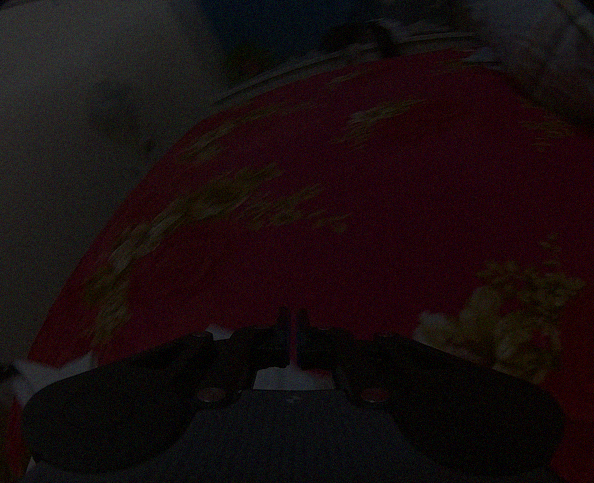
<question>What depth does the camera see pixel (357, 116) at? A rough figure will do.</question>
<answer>~620 mm.</answer>
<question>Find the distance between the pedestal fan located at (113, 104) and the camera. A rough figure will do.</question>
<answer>~1414 mm.</answer>
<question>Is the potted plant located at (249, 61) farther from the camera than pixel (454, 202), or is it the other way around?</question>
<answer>The potted plant located at (249, 61).</answer>
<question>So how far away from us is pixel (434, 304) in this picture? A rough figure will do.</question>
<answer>~225 mm.</answer>
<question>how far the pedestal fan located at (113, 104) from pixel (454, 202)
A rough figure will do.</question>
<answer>~2029 mm.</answer>
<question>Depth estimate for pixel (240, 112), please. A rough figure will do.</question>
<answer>~1142 mm.</answer>
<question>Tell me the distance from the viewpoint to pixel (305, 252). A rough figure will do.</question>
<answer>~336 mm.</answer>
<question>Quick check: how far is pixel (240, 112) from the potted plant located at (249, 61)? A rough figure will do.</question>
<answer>~1105 mm.</answer>
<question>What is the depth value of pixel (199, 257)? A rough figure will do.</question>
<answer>~412 mm.</answer>
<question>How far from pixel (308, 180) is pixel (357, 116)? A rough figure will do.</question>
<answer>~293 mm.</answer>
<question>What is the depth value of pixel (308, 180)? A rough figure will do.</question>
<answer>~463 mm.</answer>
